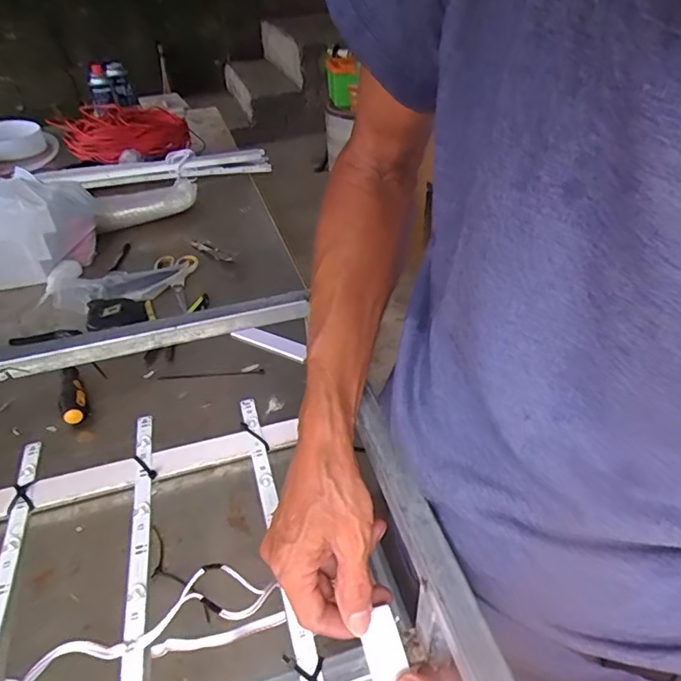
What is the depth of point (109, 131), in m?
1.264
